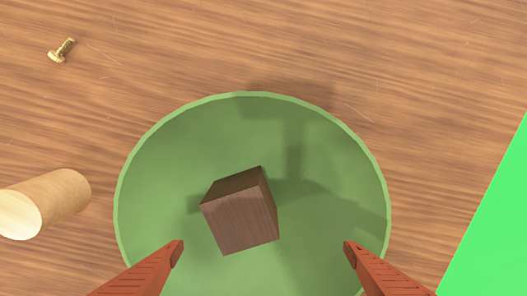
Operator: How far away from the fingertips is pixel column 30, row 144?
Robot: 22.7 centimeters
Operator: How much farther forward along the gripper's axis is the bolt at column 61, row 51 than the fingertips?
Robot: 6.9 centimeters
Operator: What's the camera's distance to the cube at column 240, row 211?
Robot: 14.9 centimeters
